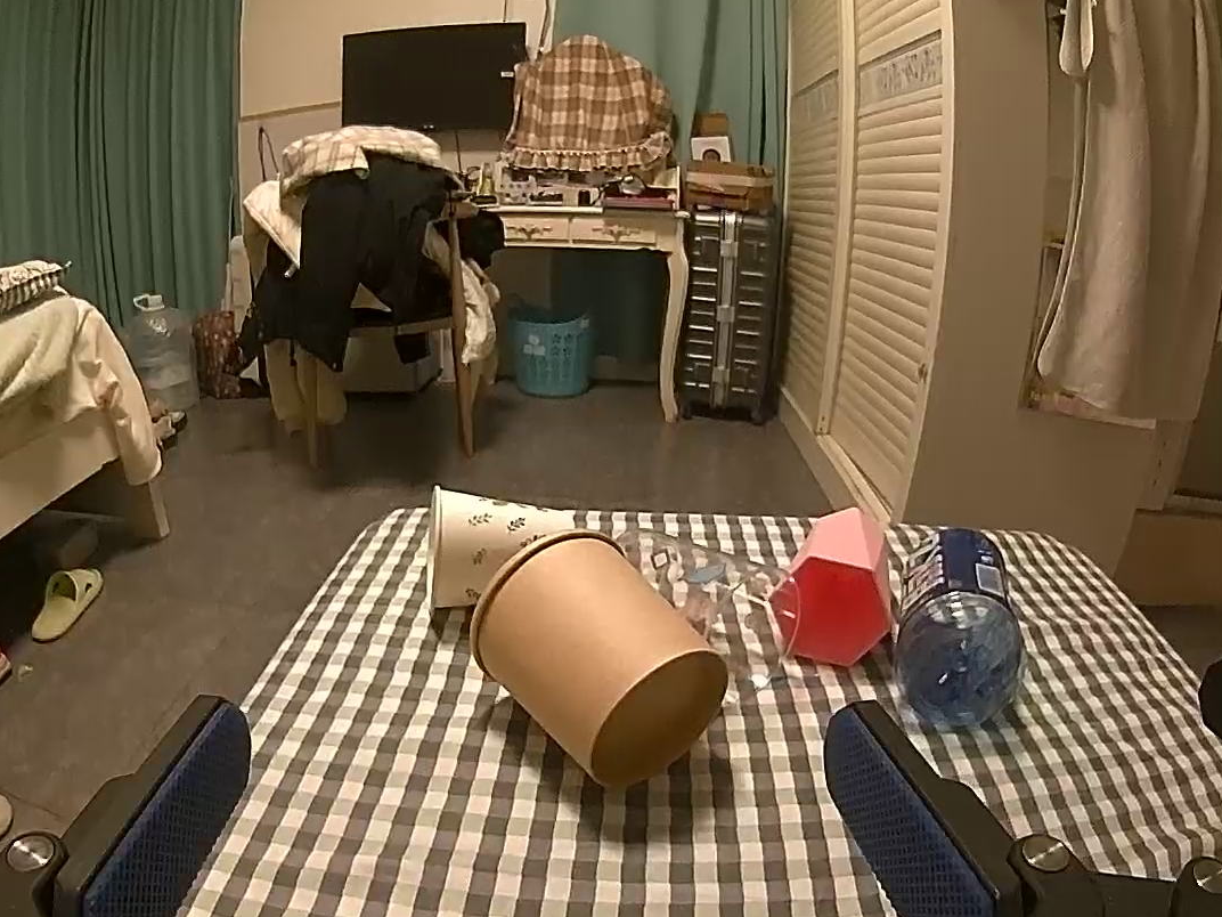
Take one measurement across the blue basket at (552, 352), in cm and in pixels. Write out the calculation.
Physical size ≈ 28.3 cm
Edges: (511, 352), (591, 356)
Size in the image = √((591 - 511)² + (356 - 352)²) = 80 px
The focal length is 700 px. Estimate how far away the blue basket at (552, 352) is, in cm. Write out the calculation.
Depth = focal length × physical size / size in the image = 700 × 28.3 / 80 = 247.6 cm
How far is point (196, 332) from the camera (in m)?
2.464
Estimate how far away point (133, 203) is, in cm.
270.0
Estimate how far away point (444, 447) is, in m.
2.039
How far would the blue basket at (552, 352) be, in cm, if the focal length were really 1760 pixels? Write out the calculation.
Depth = focal length × physical size / size in the image = 1760 × 28.3 / 80 = 622.6 cm
